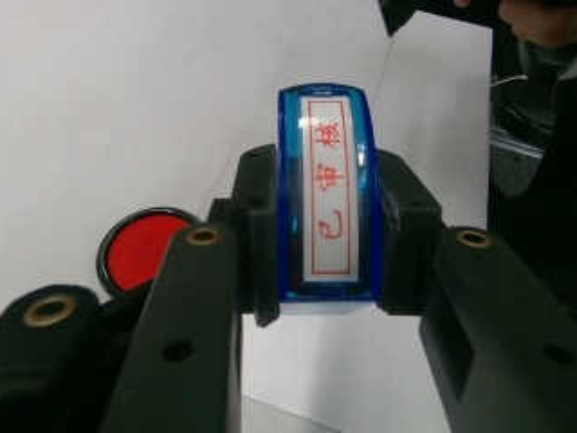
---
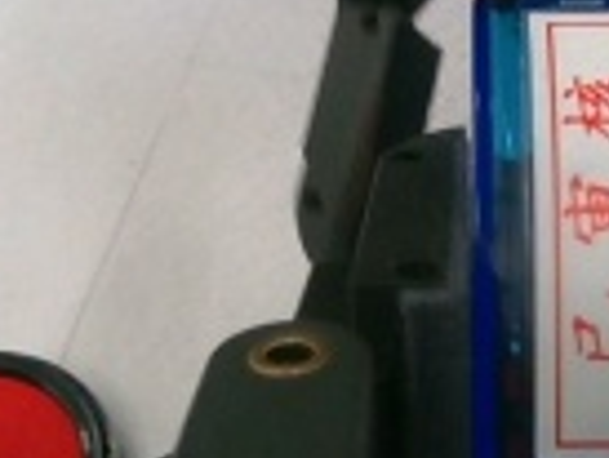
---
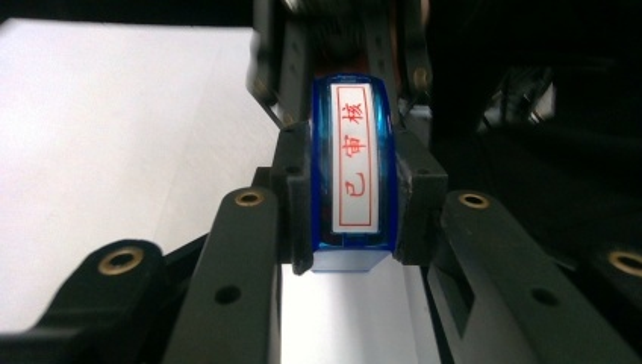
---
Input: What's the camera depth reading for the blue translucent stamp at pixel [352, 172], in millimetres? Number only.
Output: 97
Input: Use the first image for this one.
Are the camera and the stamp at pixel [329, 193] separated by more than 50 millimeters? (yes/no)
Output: Yes.
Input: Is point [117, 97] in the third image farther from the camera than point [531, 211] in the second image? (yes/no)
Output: Yes.
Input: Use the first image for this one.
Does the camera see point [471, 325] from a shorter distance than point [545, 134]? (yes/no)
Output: Yes.
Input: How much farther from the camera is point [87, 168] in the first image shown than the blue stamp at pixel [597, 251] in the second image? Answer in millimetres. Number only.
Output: 187
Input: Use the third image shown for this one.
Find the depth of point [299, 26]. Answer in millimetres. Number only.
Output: 159
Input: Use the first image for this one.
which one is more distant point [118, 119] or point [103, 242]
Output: point [118, 119]
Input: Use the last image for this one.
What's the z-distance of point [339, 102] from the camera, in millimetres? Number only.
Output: 104
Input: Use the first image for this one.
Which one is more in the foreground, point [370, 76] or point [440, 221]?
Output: point [440, 221]
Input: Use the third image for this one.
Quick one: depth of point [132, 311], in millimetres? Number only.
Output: 52
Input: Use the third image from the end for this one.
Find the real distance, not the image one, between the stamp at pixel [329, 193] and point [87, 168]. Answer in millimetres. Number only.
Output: 242
